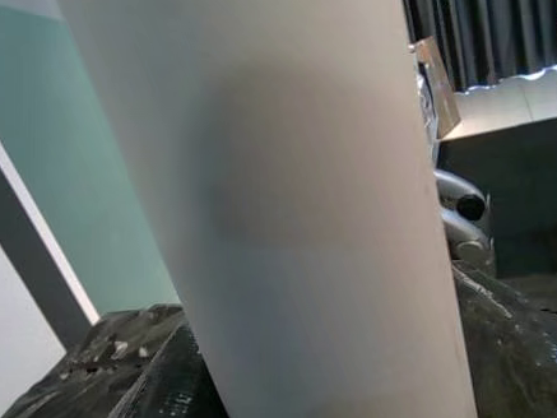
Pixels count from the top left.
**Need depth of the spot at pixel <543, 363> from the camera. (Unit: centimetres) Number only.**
5.9

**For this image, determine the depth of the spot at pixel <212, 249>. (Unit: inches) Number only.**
2.2

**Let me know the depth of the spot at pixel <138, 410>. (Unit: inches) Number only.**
2.4

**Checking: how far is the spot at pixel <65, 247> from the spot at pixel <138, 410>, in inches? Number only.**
33.2

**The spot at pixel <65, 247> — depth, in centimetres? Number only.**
83.7

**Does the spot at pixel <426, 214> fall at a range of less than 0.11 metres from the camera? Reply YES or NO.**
YES.

